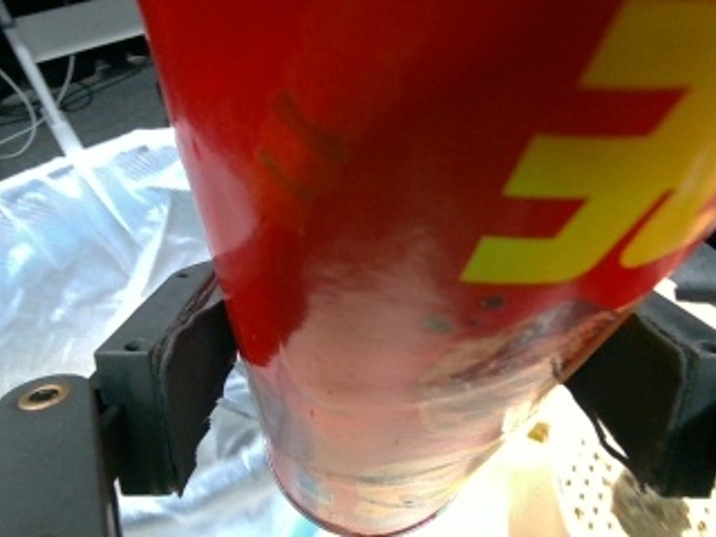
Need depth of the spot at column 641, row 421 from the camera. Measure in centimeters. From where the picture was taken, the spot at column 641, row 421 is about 7.9 centimeters away.
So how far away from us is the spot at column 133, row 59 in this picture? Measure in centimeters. Measured from the camera, the spot at column 133, row 59 is 219.1 centimeters away.
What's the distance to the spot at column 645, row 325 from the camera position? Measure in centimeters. The spot at column 645, row 325 sits 7.7 centimeters from the camera.
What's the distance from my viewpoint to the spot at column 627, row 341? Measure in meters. The spot at column 627, row 341 appears at a camera distance of 0.081 meters.
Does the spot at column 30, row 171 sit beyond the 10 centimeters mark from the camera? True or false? true
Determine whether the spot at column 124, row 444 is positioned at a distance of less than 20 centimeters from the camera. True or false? true
